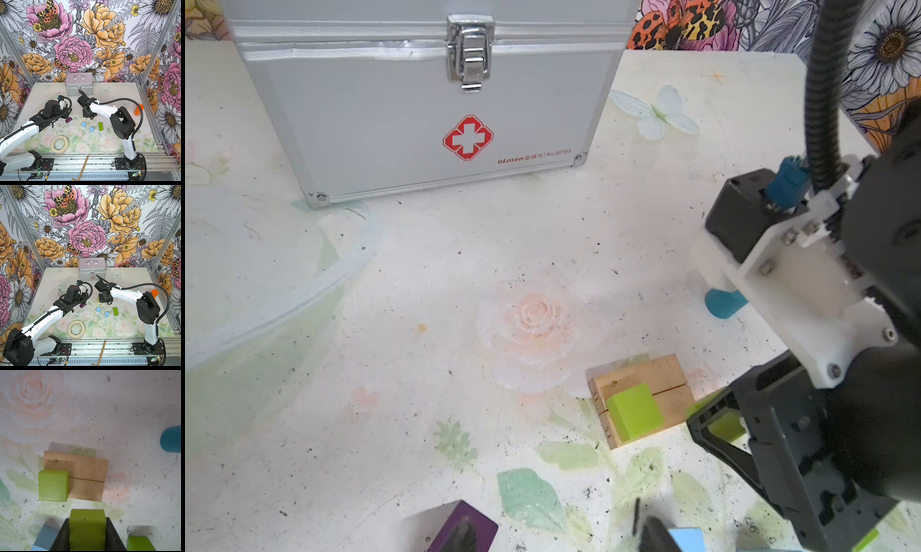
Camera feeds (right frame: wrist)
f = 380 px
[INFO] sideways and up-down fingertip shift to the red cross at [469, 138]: left 6.9 centimeters, up 7.7 centimeters
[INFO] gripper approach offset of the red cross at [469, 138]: 27.6 centimeters
